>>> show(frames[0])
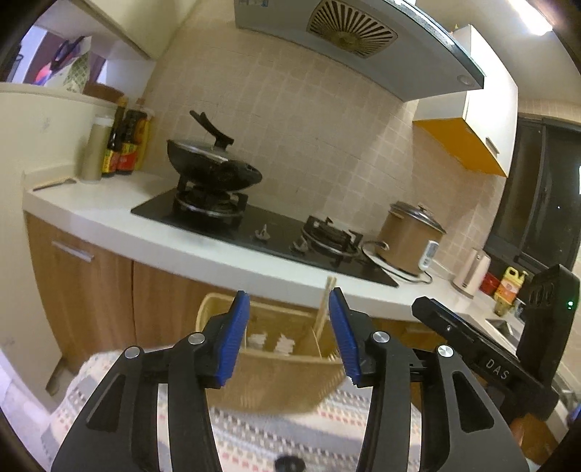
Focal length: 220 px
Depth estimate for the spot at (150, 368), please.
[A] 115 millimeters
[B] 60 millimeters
[B] 60 millimeters

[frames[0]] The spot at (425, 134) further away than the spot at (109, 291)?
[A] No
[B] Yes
[B] Yes

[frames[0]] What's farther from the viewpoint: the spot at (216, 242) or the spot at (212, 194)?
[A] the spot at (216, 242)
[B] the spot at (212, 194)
[B] the spot at (212, 194)

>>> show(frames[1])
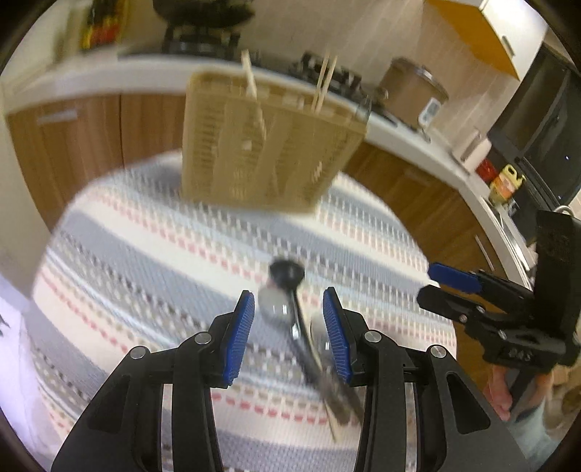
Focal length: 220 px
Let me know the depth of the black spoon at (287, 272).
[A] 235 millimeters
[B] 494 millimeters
[A] 235 millimeters

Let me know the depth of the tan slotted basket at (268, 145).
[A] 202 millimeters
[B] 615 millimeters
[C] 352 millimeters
[A] 202 millimeters

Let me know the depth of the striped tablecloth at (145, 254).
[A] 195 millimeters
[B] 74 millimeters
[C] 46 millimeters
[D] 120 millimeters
[A] 195 millimeters

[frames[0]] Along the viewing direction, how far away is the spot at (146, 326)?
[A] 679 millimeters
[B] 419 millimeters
[B] 419 millimeters

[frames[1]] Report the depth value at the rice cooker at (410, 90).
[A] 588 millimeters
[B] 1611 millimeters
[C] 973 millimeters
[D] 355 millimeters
[A] 588 millimeters

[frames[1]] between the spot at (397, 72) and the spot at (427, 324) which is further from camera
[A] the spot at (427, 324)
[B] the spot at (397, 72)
[B] the spot at (397, 72)

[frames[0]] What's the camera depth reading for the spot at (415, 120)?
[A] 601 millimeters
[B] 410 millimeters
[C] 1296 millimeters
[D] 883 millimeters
[D] 883 millimeters

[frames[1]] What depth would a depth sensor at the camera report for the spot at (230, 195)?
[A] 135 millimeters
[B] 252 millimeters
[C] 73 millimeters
[B] 252 millimeters

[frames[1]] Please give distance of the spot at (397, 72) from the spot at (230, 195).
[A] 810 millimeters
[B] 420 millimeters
[A] 810 millimeters

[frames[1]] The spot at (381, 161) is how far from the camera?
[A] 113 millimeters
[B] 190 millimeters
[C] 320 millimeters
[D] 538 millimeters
[D] 538 millimeters

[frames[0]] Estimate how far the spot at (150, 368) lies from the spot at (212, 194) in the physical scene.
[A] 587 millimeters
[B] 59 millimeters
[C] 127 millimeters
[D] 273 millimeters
[A] 587 millimeters

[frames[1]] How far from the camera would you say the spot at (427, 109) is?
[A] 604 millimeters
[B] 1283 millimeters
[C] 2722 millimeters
[A] 604 millimeters

